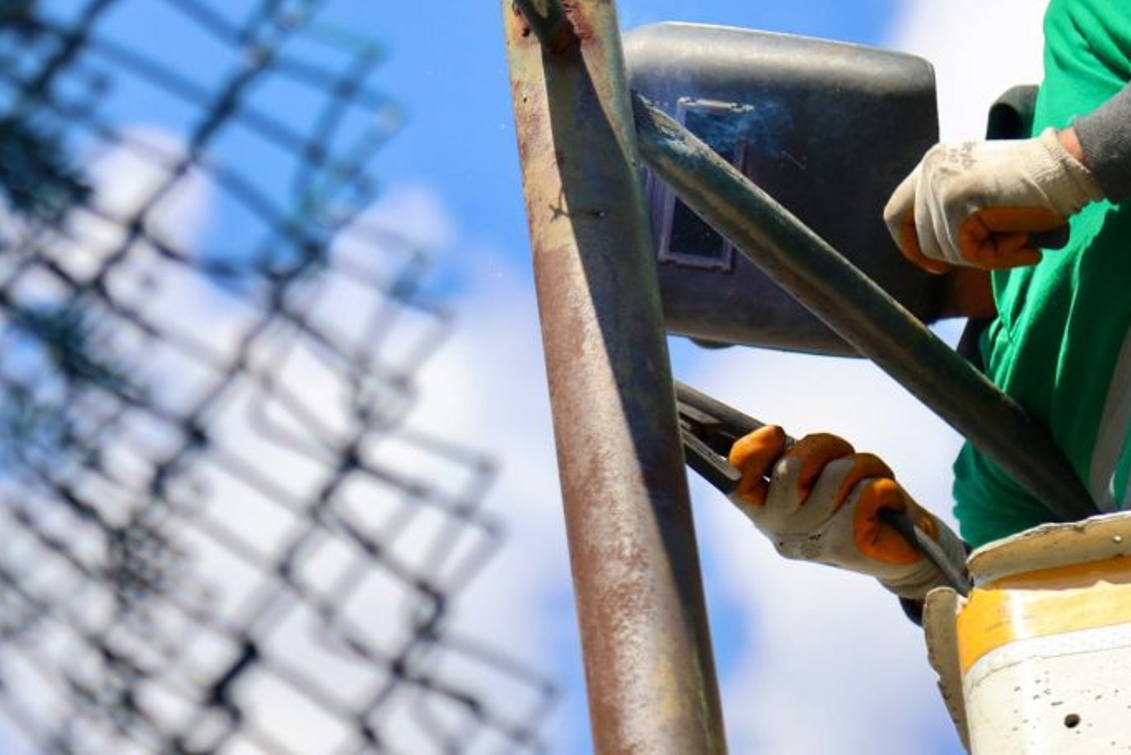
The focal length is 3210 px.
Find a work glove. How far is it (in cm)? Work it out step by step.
Pixel: (836, 508)
Endpoints: (732, 448), (962, 565)
Span in pixels = sqrt((962 - 732)^2 + (565 - 448)^2) = 258 px
Real span: about 23.0 cm
Depth = focal length * real span / span in pixels = 3210 * 23.0 / 258 = 286.2 cm
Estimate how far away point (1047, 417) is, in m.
2.827
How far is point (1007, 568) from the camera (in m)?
2.198
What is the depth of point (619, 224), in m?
2.452
